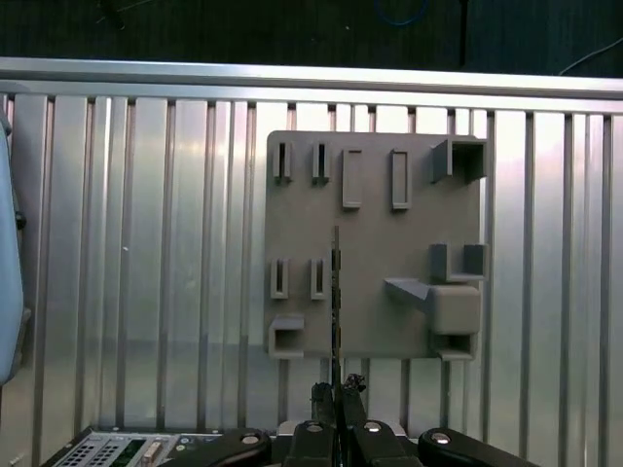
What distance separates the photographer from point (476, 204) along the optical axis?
1.227 ft

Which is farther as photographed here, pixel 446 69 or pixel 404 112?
pixel 446 69

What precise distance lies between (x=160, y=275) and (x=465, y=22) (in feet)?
4.177

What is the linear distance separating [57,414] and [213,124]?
0.321m

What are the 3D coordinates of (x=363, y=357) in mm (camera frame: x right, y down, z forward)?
(51, 114, 371)

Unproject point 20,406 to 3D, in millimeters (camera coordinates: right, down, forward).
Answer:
(-279, 162, 368)

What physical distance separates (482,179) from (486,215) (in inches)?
1.41

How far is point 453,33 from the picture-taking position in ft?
4.024

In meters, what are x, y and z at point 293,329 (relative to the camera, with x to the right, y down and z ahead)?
(-0.015, 0.083, 0.354)

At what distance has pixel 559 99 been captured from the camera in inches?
15.06

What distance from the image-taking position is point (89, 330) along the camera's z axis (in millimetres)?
372

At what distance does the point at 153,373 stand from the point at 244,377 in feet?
0.292

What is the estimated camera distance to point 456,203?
1.226 feet

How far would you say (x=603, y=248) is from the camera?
0.381 m

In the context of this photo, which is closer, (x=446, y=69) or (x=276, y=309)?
(x=276, y=309)

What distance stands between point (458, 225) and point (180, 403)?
12.60 inches

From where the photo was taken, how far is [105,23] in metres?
1.207

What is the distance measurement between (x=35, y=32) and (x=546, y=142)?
58.40 inches

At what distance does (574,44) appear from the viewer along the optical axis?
1.240m

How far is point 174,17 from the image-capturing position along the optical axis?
3.968 ft

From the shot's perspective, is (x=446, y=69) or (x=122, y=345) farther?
(x=446, y=69)
